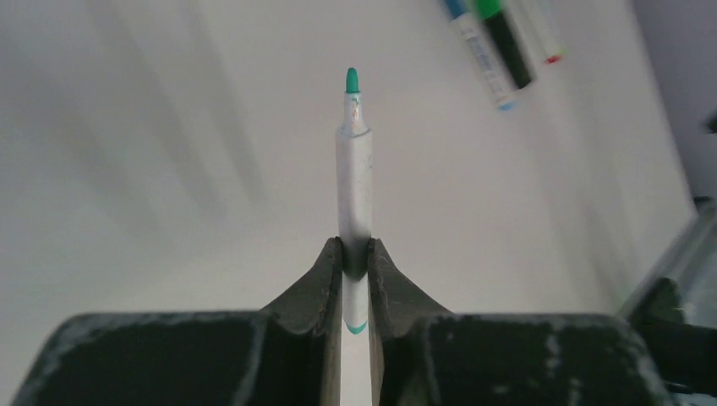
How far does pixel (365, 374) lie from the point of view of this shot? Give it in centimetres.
24.1cm from the camera.
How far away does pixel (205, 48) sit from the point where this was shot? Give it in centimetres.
Estimated at 21.1cm.
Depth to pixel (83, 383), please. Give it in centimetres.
3.0cm.
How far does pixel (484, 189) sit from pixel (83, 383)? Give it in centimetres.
My estimate is 31.3cm.
